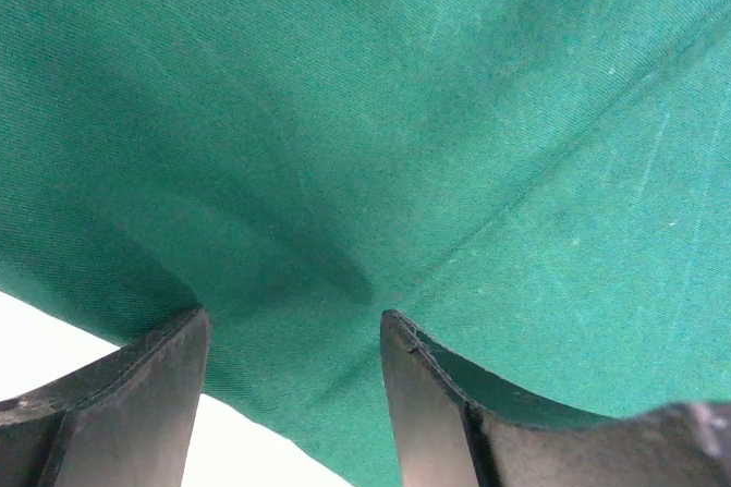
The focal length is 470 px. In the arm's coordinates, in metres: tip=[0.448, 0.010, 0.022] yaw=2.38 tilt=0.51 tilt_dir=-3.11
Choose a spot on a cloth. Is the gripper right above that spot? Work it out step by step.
Cloth: at (478, 161)
Where the gripper would land: (283, 303)
Error right in the image ~ 0.067 m
Error up in the image ~ 0.041 m
Image right, in the arm's axes = (cos(yaw), sin(yaw)) = (cos(2.38), sin(2.38)) = (-0.724, 0.690)
Image up, in the arm's axes = (-sin(yaw), cos(yaw)) = (-0.690, -0.724)
Move = error right * image right + error up * image up = 0.067 * (-0.724, 0.690) + 0.041 * (-0.690, -0.724) = (-0.077, 0.017) m
Goal = tip + move = (0.448, 0.010) + (-0.077, 0.017) = (0.371, 0.027) m
Distance to move = sqrt((-0.077)**2 + 0.017**2) = 0.079 m
Lined up (within 0.02 m)? 0.079 >= 0.02, so no
